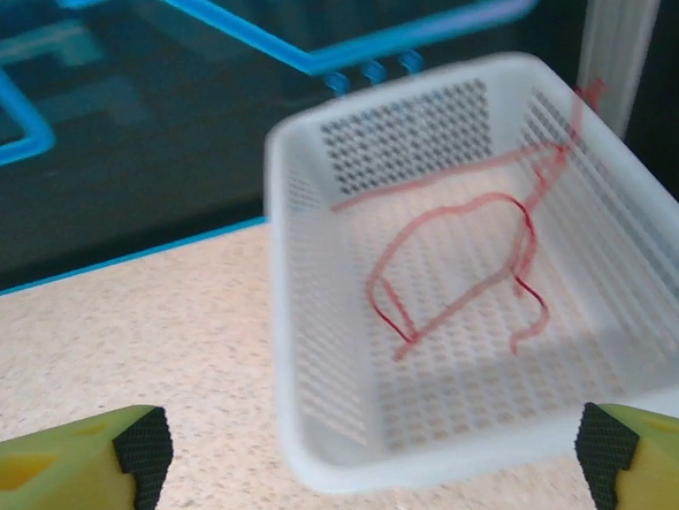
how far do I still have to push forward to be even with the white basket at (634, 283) 20.3 cm
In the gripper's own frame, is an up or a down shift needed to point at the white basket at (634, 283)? Down
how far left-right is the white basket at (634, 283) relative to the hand Right 18.3 cm
